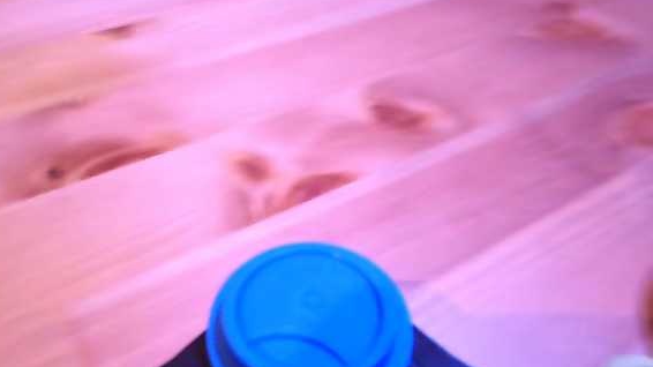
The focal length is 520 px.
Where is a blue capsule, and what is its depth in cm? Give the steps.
Location: (309, 332)
Edges: (208, 333), (413, 340)
Apparent size = sqrt((413 - 208)**2 + (340 - 333)**2) = 205 px
Actual size ~ 3.5 cm
Distance = focal length * actual size / apparent size = 520 * 3.5 / 205 = 8.9 cm
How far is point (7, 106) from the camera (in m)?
0.21
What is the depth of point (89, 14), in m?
0.26
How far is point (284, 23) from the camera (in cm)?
26.4
